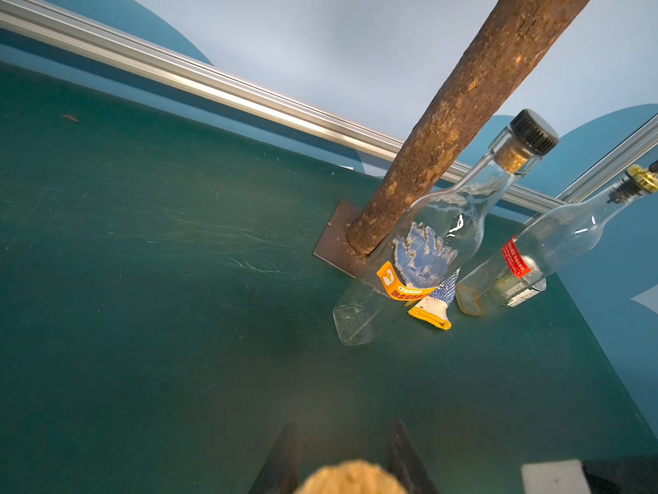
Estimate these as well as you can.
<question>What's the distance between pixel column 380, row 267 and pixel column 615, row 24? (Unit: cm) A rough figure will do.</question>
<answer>approx. 55cm</answer>
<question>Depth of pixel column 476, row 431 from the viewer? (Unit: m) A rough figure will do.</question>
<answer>approx. 0.33m</answer>
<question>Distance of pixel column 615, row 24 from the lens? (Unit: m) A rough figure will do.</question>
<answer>approx. 0.43m</answer>
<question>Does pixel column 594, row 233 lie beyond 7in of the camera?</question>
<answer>yep</answer>
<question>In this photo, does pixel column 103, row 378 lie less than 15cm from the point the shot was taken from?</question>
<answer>nope</answer>
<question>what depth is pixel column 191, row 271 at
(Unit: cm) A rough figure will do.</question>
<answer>approx. 31cm</answer>
